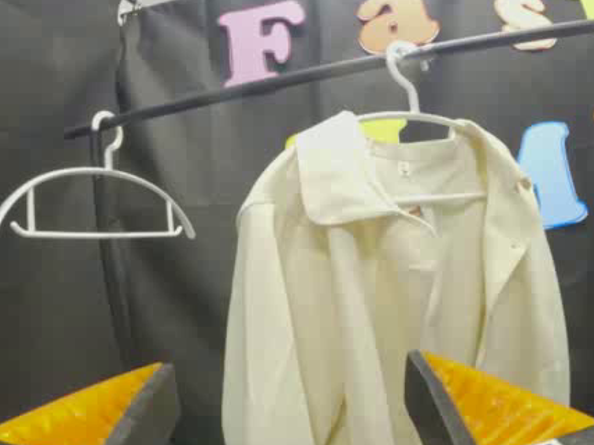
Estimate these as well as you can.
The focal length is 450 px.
- what's the real distance the spot at pixel (x=141, y=330) to the black metal rail at pixel (x=473, y=43)
Give it in cm.
- around 116.4 cm
- Distance of the black metal rail at pixel (x=473, y=43) from the lens in cm?
- around 50.1 cm
- farther from camera: the spot at pixel (x=41, y=148) than the cream long-sleeved button shirt at pixel (x=369, y=331)?
- yep
- Is the spot at pixel (x=267, y=127) located more distant from the camera compared to the spot at pixel (x=539, y=175)?
- yep
- Determine whether the spot at pixel (x=583, y=330) is located at a distance greater than 200 cm from the camera.
- nope
- Next, the distance between the cream long-sleeved button shirt at pixel (x=369, y=331) and the spot at pixel (x=41, y=148). Give it in cm.
- around 105.6 cm
- The spot at pixel (x=113, y=67) — depth in cm?
- around 141.7 cm
- Range to the spot at pixel (x=544, y=200) in cm?
- around 110.9 cm
